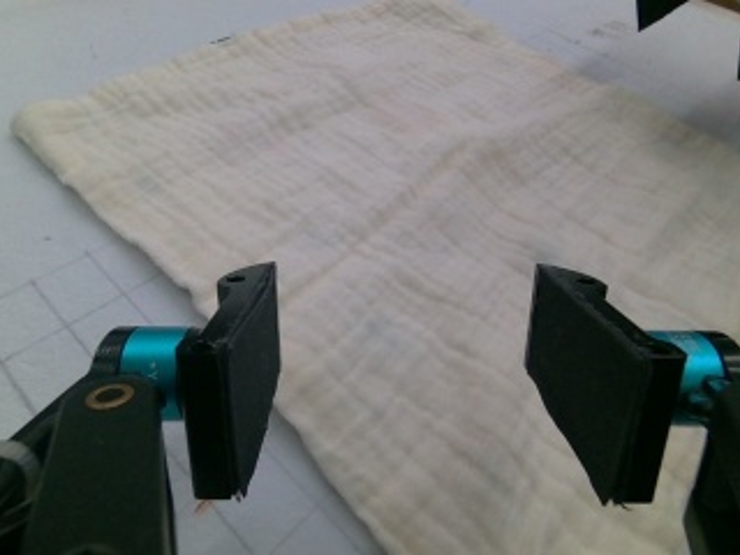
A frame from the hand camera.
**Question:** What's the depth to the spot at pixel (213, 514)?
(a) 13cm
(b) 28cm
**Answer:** (a) 13cm

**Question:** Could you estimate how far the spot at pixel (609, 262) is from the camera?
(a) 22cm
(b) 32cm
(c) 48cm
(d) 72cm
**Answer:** (a) 22cm

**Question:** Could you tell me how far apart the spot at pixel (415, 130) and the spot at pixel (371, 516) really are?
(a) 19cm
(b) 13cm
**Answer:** (a) 19cm

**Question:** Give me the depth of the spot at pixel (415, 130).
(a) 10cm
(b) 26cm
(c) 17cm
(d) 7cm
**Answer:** (b) 26cm

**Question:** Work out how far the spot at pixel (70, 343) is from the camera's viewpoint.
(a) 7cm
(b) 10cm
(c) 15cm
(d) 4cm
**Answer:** (c) 15cm

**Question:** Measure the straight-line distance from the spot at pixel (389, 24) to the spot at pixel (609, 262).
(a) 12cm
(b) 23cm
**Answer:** (b) 23cm

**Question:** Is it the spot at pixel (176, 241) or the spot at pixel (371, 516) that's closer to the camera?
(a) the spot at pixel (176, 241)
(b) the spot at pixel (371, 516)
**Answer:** (b) the spot at pixel (371, 516)

